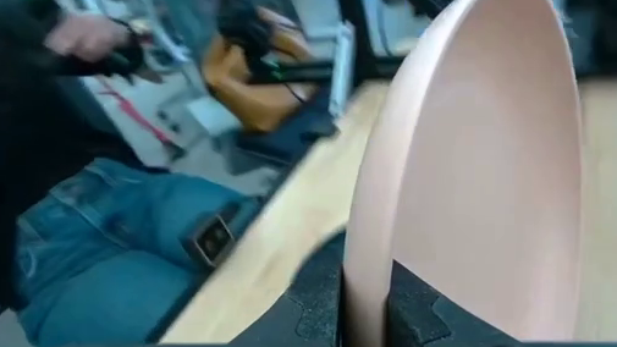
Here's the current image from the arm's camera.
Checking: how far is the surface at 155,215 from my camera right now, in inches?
27.2 inches.

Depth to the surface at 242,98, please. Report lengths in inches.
47.6 inches.

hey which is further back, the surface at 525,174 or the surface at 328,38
The surface at 328,38.

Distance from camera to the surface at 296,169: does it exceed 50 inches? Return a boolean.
False

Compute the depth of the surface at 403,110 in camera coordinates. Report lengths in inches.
3.3 inches.

